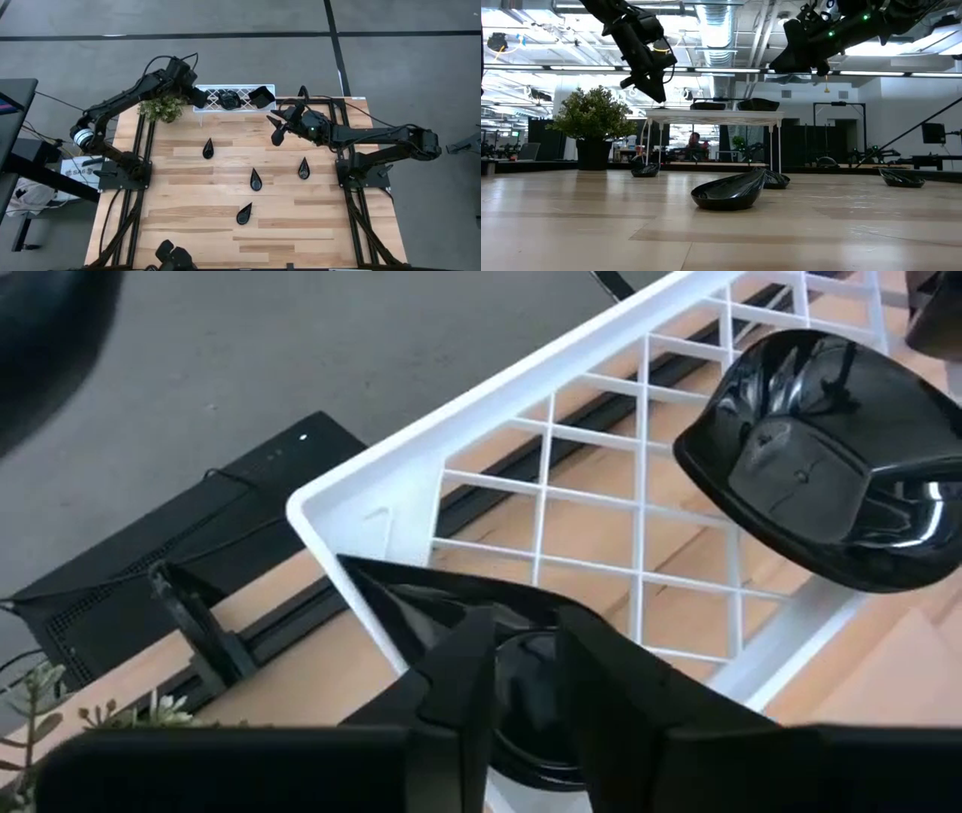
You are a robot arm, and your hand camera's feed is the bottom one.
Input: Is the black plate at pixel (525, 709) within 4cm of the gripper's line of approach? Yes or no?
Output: yes
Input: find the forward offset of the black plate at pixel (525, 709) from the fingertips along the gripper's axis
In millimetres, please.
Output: 7mm
